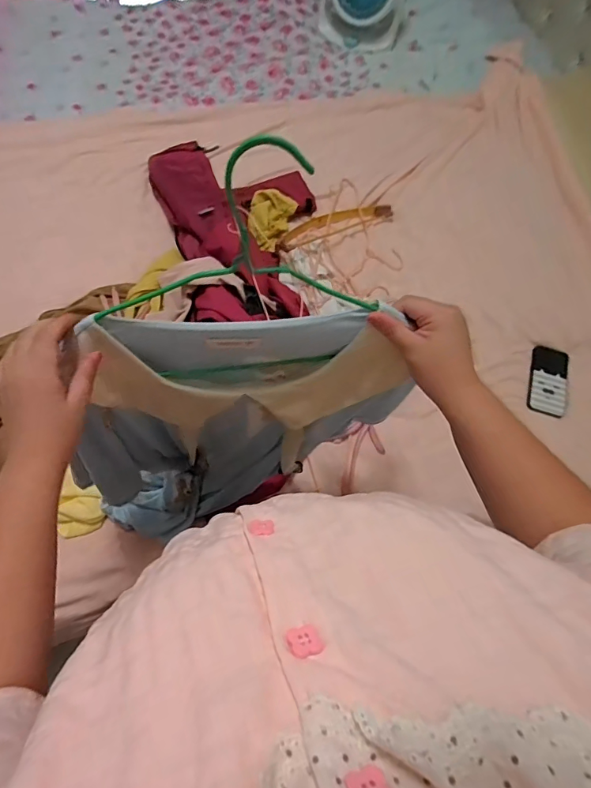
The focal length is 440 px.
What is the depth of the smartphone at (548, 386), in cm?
98.7
